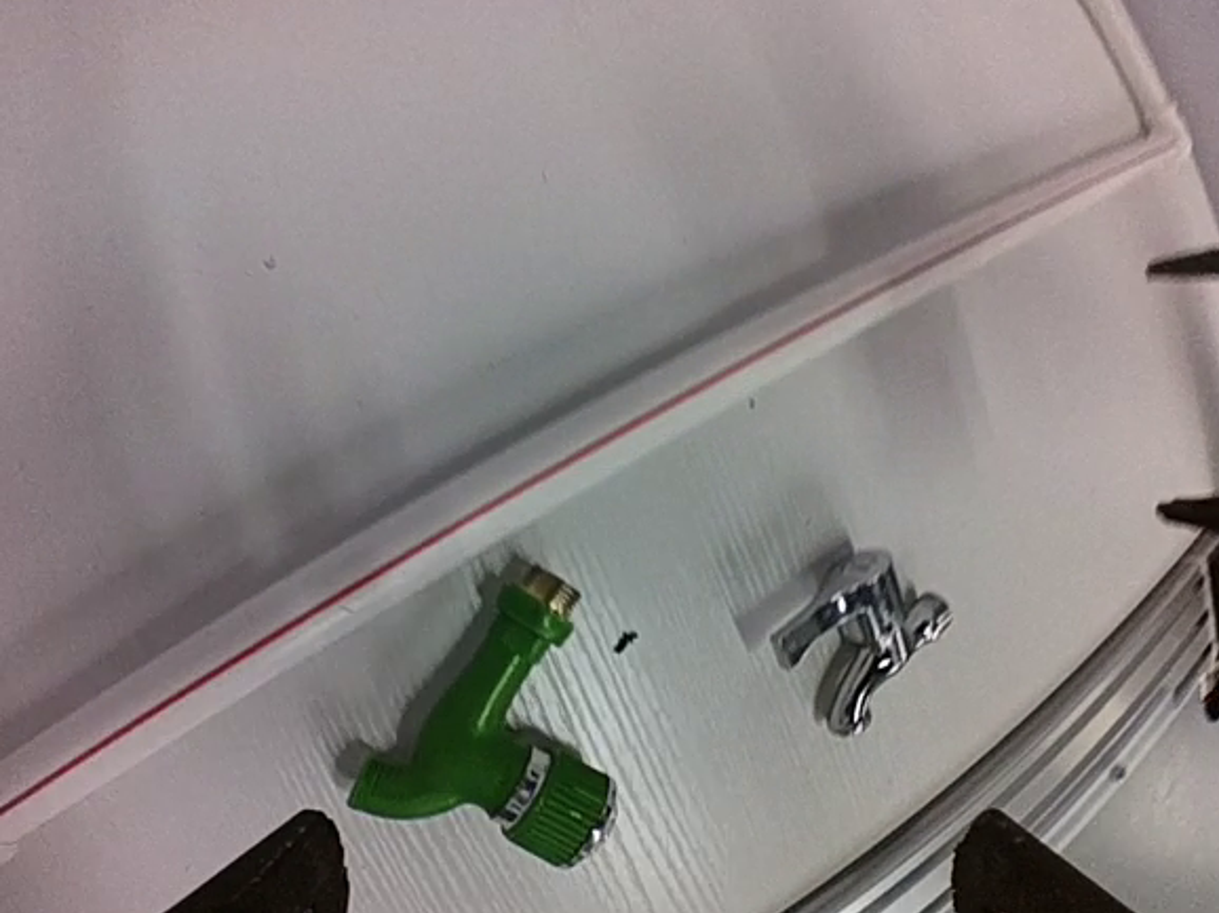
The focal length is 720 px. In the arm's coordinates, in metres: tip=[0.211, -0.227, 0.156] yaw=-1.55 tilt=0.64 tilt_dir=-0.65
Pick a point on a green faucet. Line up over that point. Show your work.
Green faucet: pixel (551, 800)
Where the gripper would land: (473, 669)
Error right in the image ≈ 0.019 m
Error up in the image ≈ -0.041 m
Image right, in the arm's axes = (cos(yaw), sin(yaw)) = (cos(-1.55), sin(-1.55)) = (0.021, -1.000)
Image up, in the arm's axes = (-sin(yaw), cos(yaw)) = (1.000, 0.021)
Move = error right × image right + error up × image up = 0.019 × (0.021, -1.000) + (-0.041) × (1.000, 0.021) = (-0.041, -0.020) m
New position = tip + move = (0.211, -0.227) + (-0.041, -0.020) = (0.170, -0.247) m
Length of the move = √((-0.041)² + (-0.020)²) = 0.046 m
Lined up before moving (within 0.02 m)? 0.046 ≥ 0.02, so no
